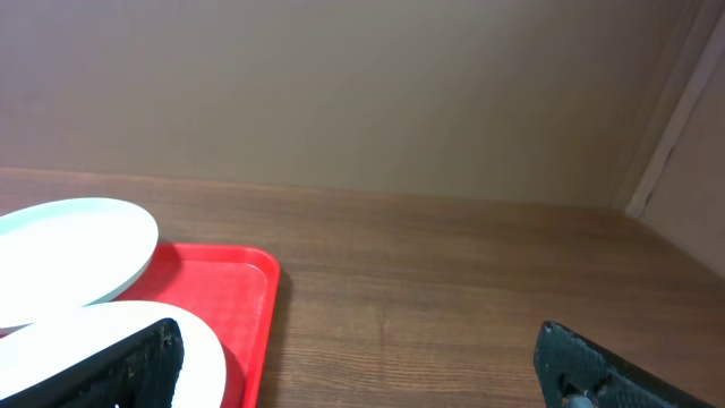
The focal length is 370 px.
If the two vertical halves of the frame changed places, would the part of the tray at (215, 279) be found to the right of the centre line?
yes
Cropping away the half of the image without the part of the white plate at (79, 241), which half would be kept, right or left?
left
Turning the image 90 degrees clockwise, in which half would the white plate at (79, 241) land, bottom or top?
top
